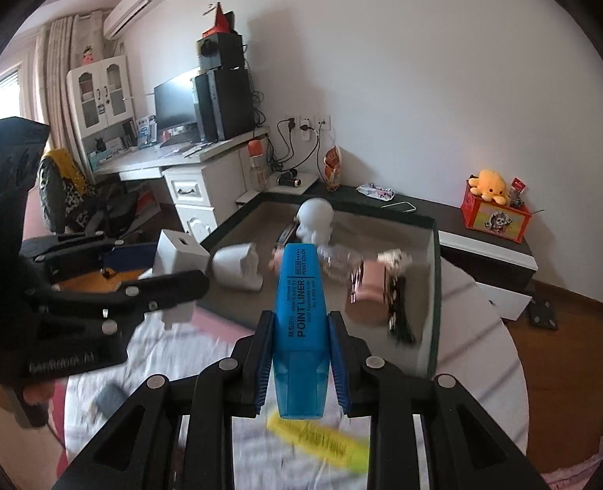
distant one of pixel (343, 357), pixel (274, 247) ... Pixel (274, 247)
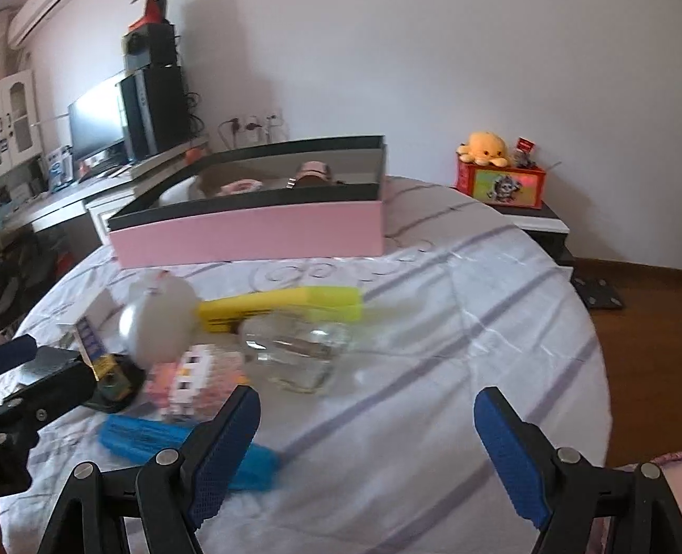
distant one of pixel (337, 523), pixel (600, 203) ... Pixel (600, 203)
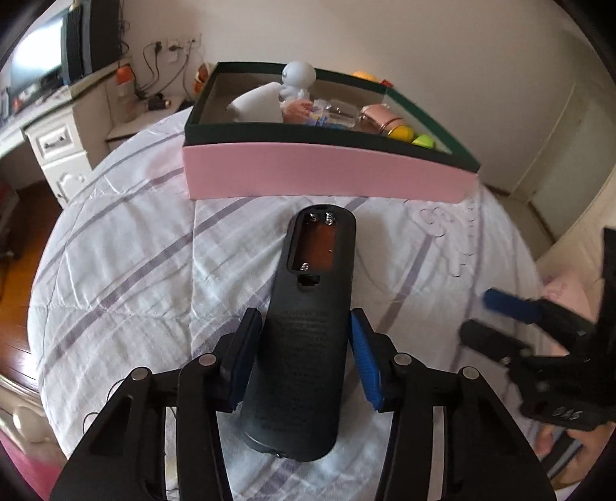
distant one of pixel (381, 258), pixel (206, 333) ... Pixel (381, 258)
